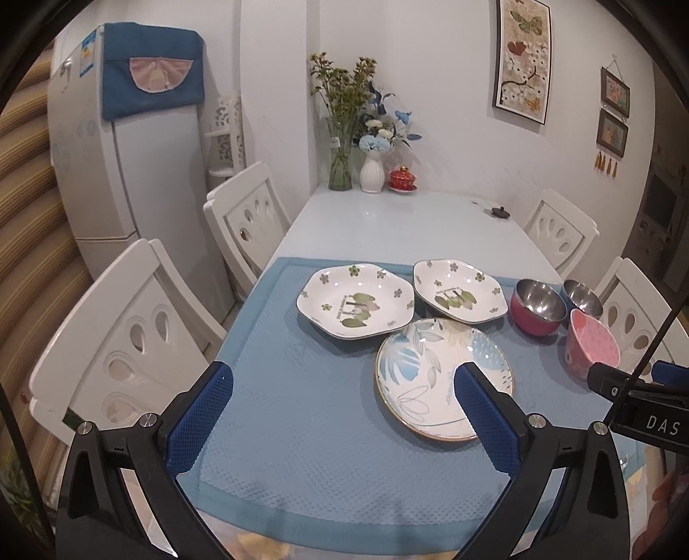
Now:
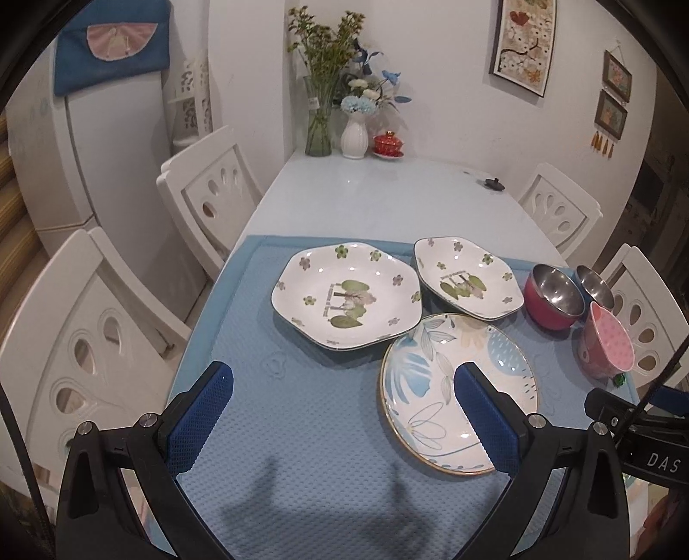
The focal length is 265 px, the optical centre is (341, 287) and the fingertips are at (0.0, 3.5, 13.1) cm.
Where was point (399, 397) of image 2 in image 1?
[391, 379]
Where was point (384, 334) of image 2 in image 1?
[382, 330]
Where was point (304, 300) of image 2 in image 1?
[322, 306]
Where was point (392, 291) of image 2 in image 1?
[392, 301]
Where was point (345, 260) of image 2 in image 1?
[357, 277]
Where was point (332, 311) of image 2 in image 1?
[343, 315]
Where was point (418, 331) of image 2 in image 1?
[410, 331]
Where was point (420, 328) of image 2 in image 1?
[412, 328]
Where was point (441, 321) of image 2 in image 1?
[431, 324]
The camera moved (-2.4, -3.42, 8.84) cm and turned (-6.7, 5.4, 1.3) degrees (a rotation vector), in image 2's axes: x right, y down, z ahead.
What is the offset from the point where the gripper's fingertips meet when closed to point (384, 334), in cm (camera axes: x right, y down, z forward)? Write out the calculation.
In image 1: (382, 330)
Lens distortion: small
Without the rotation = (382, 330) rotated by (6.7, -5.4, -1.3) degrees = (357, 298)
Disparity in y = 298 − 334 = -36 px
Pixels from centre = 298 − 287 = 11 px
Depth = (focal length × move down − pixels from centre × move ahead) / disparity = (265 × (-3.42) − 11 × 8.84) / (-36) = (-906.3 − 97.24) / (-36) = -1003.54 / (-36) = 27.9 cm
Right of the camera ≈ 4.5 cm
Down from the camera ≈ 5.1 cm
From the fingertips = (right, down, depth) − fingertips = (4.5, 5.1, 27.9) − (0.0, 3.5, 13.1) = (4.5, 1.6, 14.8) cm
Is that point where the fingertips would close? no
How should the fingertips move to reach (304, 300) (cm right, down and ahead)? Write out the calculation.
In image 1: (322, 306)
Lens distortion: small
Without the rotation = (322, 306) rotated by (6.7, -5.4, -1.3) degrees = (297, 276)
Disparity in y = 276 − 300 = -24 px
Pixels from centre = 276 − 287 = -11 px
Depth = (focal length × move down − pixels from centre × move ahead) / disparity = (265 × (-3.42) − (-11) × 8.84) / (-24) = (-906.3 − (-97.24)) / (-24) = -809.06 / (-24) = 33.7 cm
Right of the camera = (x − centre x) × depth / focal length = (304 − 341) × 33.7 / 265 = -4.7 cm
Down from the camera = (y − centre y) × depth / focal length = (300 − 287) × 33.7 / 265 = 1.7 cm
From the fingertips = (right, down, depth) − fingertips = (-4.7, 1.7, 33.7) − (0.0, 3.5, 13.1) = (-4.7, -1.8, 20.6) cm
Is that point where the fingertips would close? no
